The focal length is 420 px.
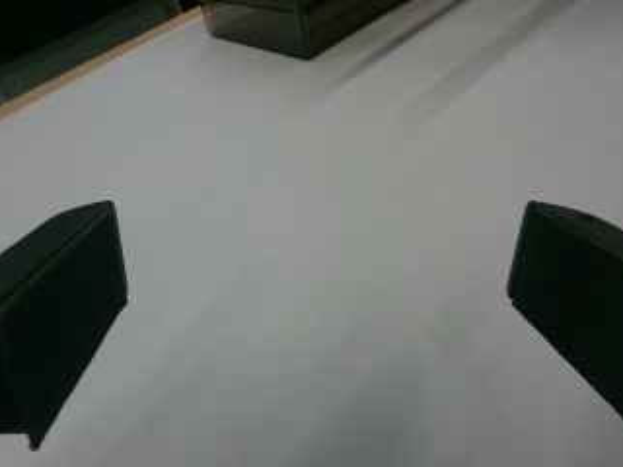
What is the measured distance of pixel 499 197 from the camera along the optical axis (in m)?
0.18

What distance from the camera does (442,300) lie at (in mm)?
154

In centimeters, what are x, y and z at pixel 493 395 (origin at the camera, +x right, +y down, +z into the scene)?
(5.4, 4.8, 12.8)

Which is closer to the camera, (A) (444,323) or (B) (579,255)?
(B) (579,255)

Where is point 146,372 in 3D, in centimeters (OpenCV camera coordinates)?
(-6.1, 5.1, 15.2)

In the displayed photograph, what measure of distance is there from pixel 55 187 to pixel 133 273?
4.35 inches

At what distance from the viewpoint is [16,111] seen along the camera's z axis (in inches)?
13.93

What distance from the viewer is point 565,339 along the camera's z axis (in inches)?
3.28

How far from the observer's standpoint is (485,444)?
11.9cm

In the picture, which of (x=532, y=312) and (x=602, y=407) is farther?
(x=602, y=407)

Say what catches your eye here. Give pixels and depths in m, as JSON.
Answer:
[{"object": "box", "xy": [302, 20], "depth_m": 0.294}]

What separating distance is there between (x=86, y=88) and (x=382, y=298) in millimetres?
335

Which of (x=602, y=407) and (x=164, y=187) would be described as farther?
(x=164, y=187)

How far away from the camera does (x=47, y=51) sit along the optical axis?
1.45 meters

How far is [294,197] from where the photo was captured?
0.21 metres

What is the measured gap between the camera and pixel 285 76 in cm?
30.5

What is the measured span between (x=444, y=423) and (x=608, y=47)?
9.83 inches

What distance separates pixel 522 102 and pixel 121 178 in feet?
0.76
